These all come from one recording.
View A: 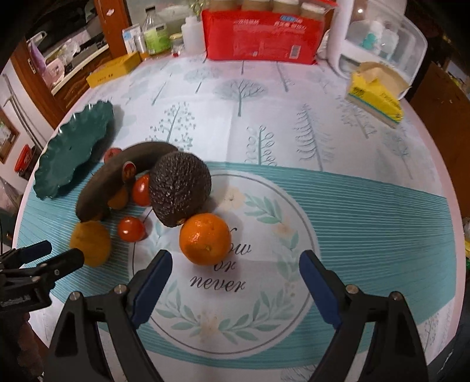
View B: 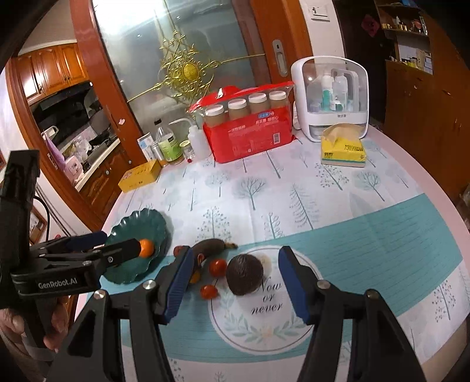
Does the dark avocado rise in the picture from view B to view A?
Yes.
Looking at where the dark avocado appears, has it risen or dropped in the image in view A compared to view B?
Risen.
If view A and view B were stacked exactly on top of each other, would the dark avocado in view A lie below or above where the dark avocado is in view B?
Above.
